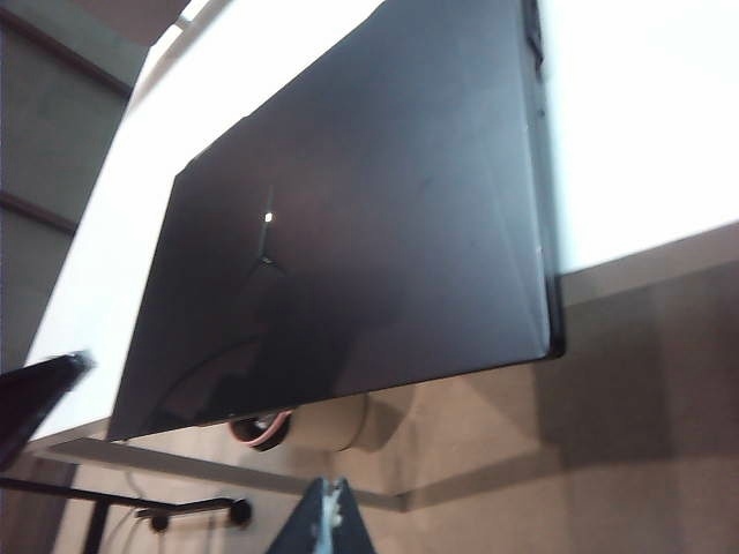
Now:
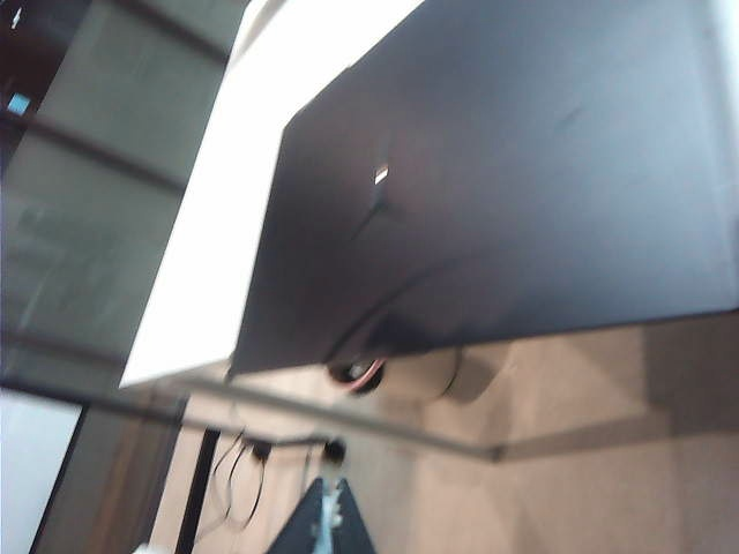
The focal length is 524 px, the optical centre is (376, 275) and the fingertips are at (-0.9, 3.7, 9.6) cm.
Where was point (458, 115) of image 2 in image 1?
[338, 171]
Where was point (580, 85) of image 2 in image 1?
[437, 153]
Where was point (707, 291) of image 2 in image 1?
[528, 341]
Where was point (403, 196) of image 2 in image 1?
[286, 247]
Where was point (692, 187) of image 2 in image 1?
[518, 249]
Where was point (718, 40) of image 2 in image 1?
[548, 120]
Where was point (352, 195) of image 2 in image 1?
[241, 243]
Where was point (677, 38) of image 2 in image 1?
[513, 117]
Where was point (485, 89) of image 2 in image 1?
[362, 149]
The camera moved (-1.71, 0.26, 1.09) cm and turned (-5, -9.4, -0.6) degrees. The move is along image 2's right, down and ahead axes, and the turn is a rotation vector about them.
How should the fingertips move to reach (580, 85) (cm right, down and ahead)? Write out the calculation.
Same point in image 1: (437, 153)
Lens distortion: small
Corrected for the turn = (437, 153) rotated by (5, 9.4, 0.6) degrees = (531, 100)
Shift in x = 531 - 580 = -49 px
Pixels from centre = 531 - 376 = 155 px
Depth = (focal length × move right - pixels from centre × move ahead) / shift = (524 × (-1.71) - 155 × 1.09) / (-49) = (-896.04 - 168.95) / (-49) = -1064.99 / (-49) = 21.7 cm
Right of the camera = (x - centre x) × depth / focal length = (580 - 376) × 21.7 / 524 = 8.4 cm
Down from the camera = (y - centre y) × depth / focal length = (85 - 275) × 21.7 / 524 = -7.9 cm
From the fingertips = (right, down, depth) - fingertips = (8.4, -7.9, 21.7) - (-0.9, 3.7, 9.6) = (9.3, -11.6, 12.1) cm
If I closed now, would that point be between the fingertips? no
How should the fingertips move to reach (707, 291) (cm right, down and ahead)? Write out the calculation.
Same point in image 1: (528, 341)
Lens distortion: small
Corrected for the turn = (528, 341) rotated by (5, 9.4, 0.6) degrees = (625, 300)
Shift in x = 625 - 707 = -82 px
Pixels from centre = 625 - 376 = 249 px
Depth = (focal length × move right - pixels from centre × move ahead) / shift = (524 × (-1.71) - 249 × 1.09) / (-82) = (-896.04 - 271.41) / (-82) = -1167.45 / (-82) = 14.2 cm
Right of the camera = (x - centre x) × depth / focal length = (707 - 376) × 14.2 / 524 = 9.0 cm
Down from the camera = (y - centre y) × depth / focal length = (291 - 275) × 14.2 / 524 = 0.4 cm
From the fingertips = (right, down, depth) - fingertips = (9.0, 0.4, 14.2) - (-0.9, 3.7, 9.6) = (9.9, -3.3, 4.6) cm
If I closed now, would that point be between the fingertips? no
